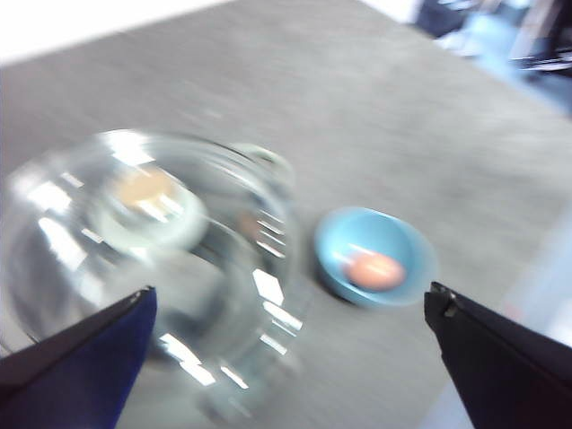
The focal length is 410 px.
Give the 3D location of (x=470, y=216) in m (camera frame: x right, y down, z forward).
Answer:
(0.259, 0.003, 0.572)

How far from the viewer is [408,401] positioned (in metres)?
0.404

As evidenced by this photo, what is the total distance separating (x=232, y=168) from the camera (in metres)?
0.393

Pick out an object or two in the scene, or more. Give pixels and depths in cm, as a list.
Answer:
- egg (374, 271): 43.4 cm
- plate (338, 242): 47.9 cm
- lid (133, 242): 28.3 cm

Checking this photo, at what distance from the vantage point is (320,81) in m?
0.725

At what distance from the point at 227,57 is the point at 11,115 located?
1.141ft

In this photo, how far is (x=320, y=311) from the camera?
45.1cm

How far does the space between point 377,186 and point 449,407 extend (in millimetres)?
296

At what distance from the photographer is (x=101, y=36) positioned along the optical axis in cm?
71.2

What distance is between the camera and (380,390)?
15.99 inches

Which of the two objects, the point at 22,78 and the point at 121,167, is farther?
the point at 22,78

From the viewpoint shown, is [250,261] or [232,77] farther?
[232,77]

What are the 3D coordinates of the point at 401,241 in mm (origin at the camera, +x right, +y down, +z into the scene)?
(133, 31, 465)

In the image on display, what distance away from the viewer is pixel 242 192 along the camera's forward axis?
0.393 metres

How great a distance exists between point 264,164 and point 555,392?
33.8 centimetres

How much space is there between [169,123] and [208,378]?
426 millimetres

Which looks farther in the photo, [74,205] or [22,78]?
[22,78]

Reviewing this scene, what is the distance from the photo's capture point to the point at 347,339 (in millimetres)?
435
